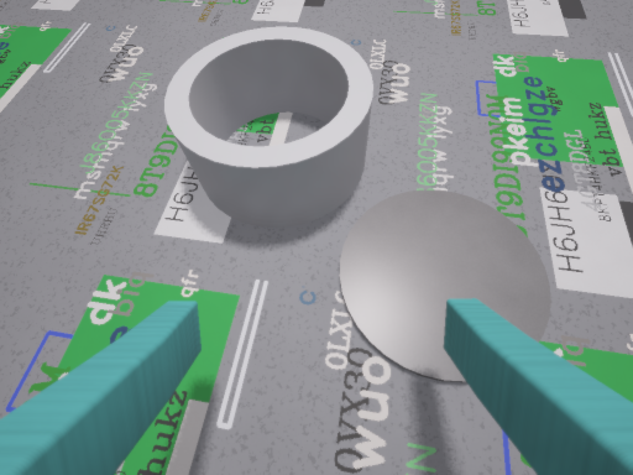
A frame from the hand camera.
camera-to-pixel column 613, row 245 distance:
0.168 metres.
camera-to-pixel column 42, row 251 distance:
0.180 metres.
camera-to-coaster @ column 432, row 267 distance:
0.162 metres.
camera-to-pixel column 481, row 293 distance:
0.155 metres.
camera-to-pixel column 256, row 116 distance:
0.221 metres.
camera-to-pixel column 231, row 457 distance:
0.132 metres.
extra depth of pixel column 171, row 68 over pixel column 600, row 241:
0.082 metres.
